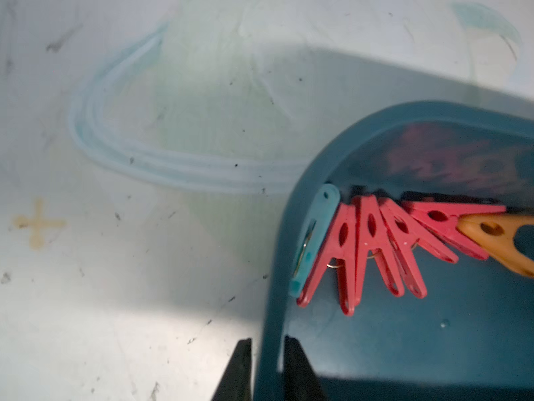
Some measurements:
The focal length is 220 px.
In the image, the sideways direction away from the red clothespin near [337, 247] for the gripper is left.
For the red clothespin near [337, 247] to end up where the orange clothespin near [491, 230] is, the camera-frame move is 9.1cm right, 0.8cm up and 1.0cm forward.
